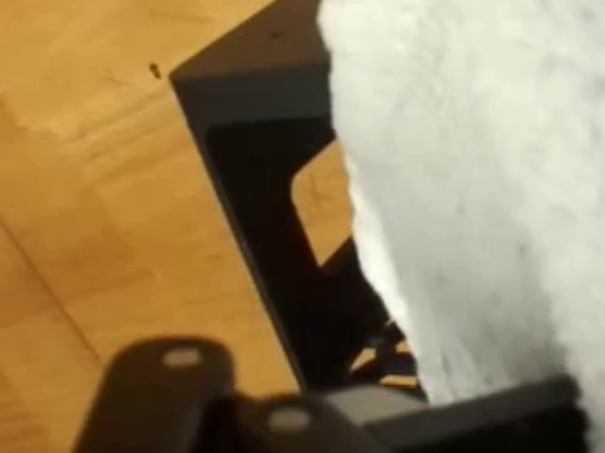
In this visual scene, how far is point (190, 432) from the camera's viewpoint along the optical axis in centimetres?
11.4

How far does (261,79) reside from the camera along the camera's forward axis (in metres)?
0.208

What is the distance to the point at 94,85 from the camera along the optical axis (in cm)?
43.8

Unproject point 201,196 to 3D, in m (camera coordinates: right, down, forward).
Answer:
(-0.038, -0.012, 0.438)

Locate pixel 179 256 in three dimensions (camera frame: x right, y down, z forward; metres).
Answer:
(-0.048, 0.012, 0.464)

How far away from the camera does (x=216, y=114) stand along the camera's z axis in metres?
0.216

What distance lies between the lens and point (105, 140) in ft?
1.480

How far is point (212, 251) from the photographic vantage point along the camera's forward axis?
45.2cm

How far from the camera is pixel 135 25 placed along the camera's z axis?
0.409 m

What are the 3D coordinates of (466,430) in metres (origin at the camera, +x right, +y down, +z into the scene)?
(0.017, 0.021, 0.117)

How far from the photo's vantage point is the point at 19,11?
1.440 feet

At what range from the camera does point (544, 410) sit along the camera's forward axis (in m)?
0.121
